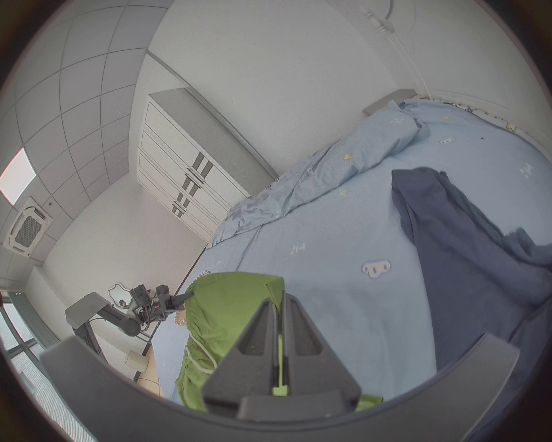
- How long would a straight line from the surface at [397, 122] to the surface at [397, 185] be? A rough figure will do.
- 1 ft
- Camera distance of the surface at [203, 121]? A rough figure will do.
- 4 ft
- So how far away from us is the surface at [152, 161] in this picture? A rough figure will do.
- 5 ft
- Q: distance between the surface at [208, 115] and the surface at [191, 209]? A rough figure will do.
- 4 ft
